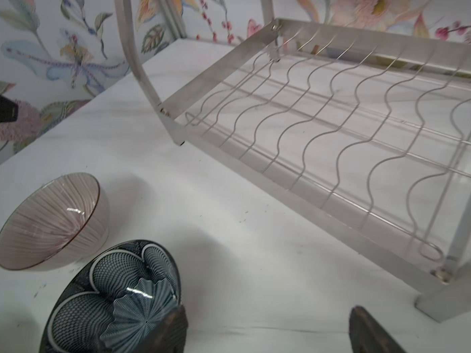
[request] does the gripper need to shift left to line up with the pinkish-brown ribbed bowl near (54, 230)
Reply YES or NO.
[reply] YES
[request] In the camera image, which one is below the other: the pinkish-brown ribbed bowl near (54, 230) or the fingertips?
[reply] the fingertips
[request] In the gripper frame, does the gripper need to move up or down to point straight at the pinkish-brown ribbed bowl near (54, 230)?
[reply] down
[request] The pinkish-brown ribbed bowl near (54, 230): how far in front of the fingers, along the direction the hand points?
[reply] 6.9 in
